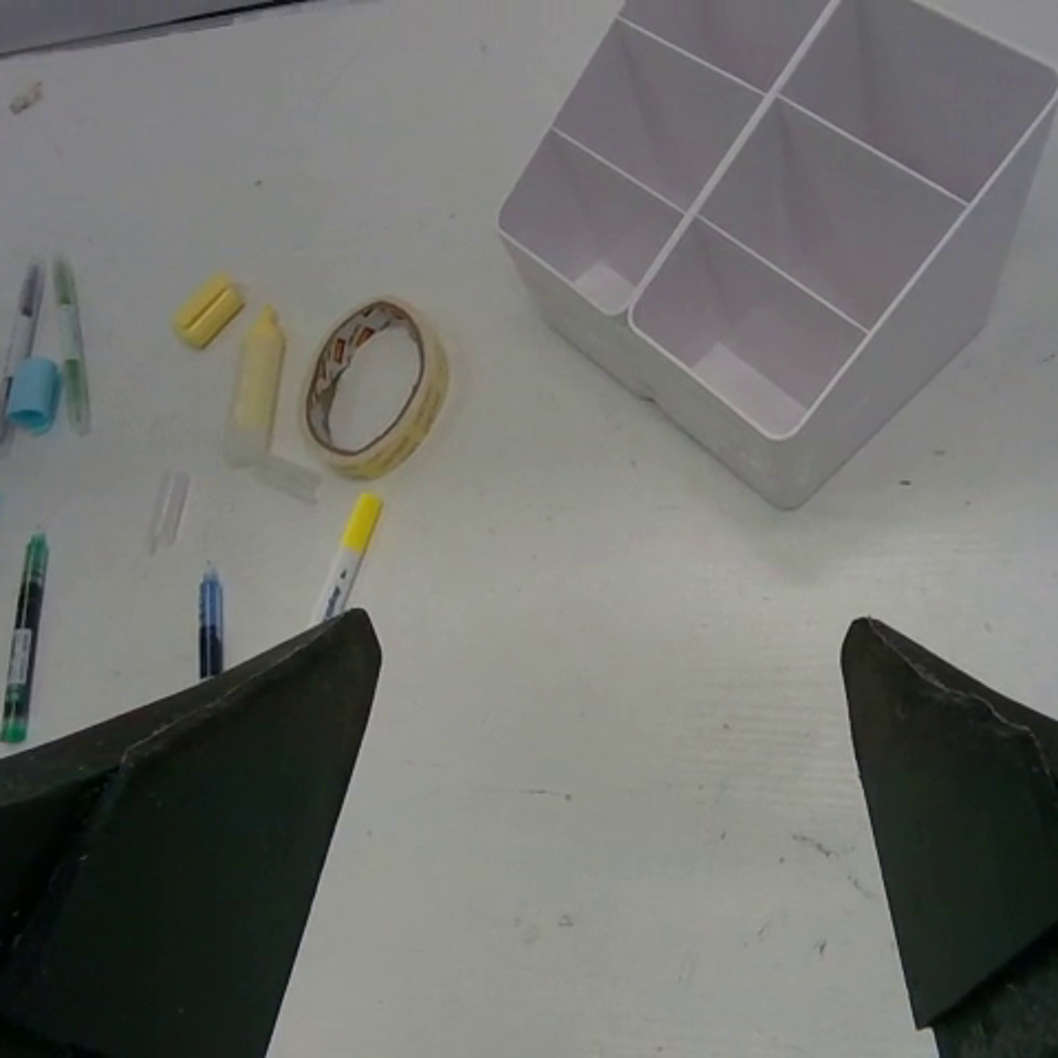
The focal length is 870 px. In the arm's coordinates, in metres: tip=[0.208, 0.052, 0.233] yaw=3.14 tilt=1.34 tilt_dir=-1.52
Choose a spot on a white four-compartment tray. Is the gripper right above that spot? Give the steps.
White four-compartment tray: pixel (763, 210)
Going straight down, the gripper lands at: (749, 815)
Error right in the image ≈ 0.026 m
Error up in the image ≈ 0.245 m
Image right, in the arm's axes = (cos(yaw), sin(yaw)) = (cos(3.14), sin(3.14)) = (-1.000, 0.002)
Image up, in the arm's axes = (-sin(yaw), cos(yaw)) = (-0.002, -1.000)
Move = error right · image right + error up · image up = 0.026 · (-1.000, 0.002) + 0.245 · (-0.002, -1.000) = (-0.026, -0.245) m
Goal = tip + move = (0.208, 0.052) + (-0.026, -0.245) = (0.182, -0.193) m
Length of the move = √((-0.026)² + (-0.245)²) = 0.246 m
Lined up (within 0.02 m)? 0.246 ≥ 0.02, so no
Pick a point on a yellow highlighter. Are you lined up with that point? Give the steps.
Yellow highlighter: pixel (362, 523)
Going straight down, the gripper lands at: (749, 815)
Error right in the image ≈ -0.186 m
Error up in the image ≈ 0.144 m
Image right, in the arm's axes = (cos(yaw), sin(yaw)) = (cos(3.14), sin(3.14)) = (-1.000, 0.002)
Image up, in the arm's axes = (-sin(yaw), cos(yaw)) = (-0.002, -1.000)
Move = error right · image right + error up · image up = -0.186 · (-1.000, 0.002) + 0.144 · (-0.002, -1.000) = (0.186, -0.144) m
Goal = tip + move = (0.208, 0.052) + (0.186, -0.144) = (0.394, -0.092) m
Length of the move = √(0.186² + (-0.144)²) = 0.235 m
Lined up (within 0.02 m)? 0.235 ≥ 0.02, so no
